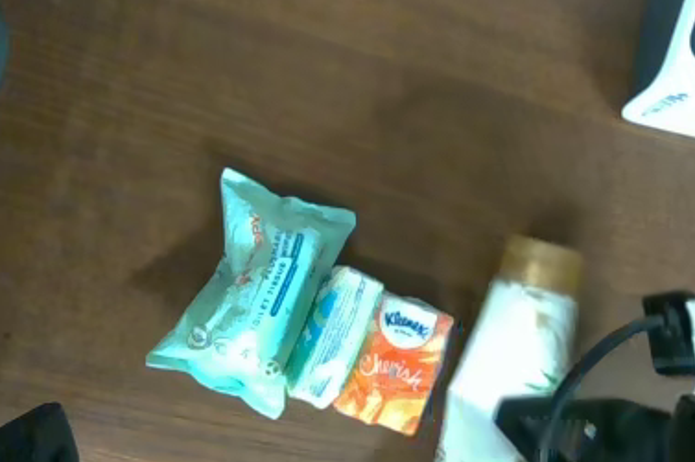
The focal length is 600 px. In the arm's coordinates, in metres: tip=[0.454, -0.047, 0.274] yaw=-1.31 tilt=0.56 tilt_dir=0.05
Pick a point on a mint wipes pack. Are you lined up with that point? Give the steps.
Mint wipes pack: pixel (229, 343)
Where the gripper would land: (317, 322)
Gap right in the image ≈ -0.047 m
Gap up in the image ≈ -0.010 m
Image right, in the arm's axes = (cos(yaw), sin(yaw)) = (cos(-1.31), sin(-1.31)) = (0.258, -0.966)
Image up, in the arm's axes = (-sin(yaw), cos(yaw)) = (0.966, 0.258)
Move = gap right * image right + gap up * image up = -0.047 * (0.258, -0.966) + (-0.010) * (0.966, 0.258) = (-0.022, 0.043) m
Target = tip + move = (0.454, -0.047) + (-0.022, 0.043) = (0.432, -0.004) m
Distance to move = sqrt((-0.022)^2 + 0.043^2) = 0.048 m
Lined up (within 0.02 m)? 0.048 >= 0.02, so no
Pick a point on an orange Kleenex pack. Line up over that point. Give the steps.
Orange Kleenex pack: pixel (384, 396)
Where the gripper would land: (317, 322)
Gap right in the image ≈ 0.039 m
Gap up in the image ≈ -0.044 m
Image right, in the arm's axes = (cos(yaw), sin(yaw)) = (cos(-1.31), sin(-1.31)) = (0.258, -0.966)
Image up, in the arm's axes = (-sin(yaw), cos(yaw)) = (0.966, 0.258)
Move = gap right * image right + gap up * image up = 0.039 * (0.258, -0.966) + (-0.044) * (0.966, 0.258) = (-0.032, -0.049) m
Target = tip + move = (0.454, -0.047) + (-0.032, -0.049) = (0.422, -0.096) m
Distance to move = sqrt((-0.032)^2 + (-0.049)^2) = 0.059 m
Already lined up (within 0.02 m)? 0.059 >= 0.02, so no
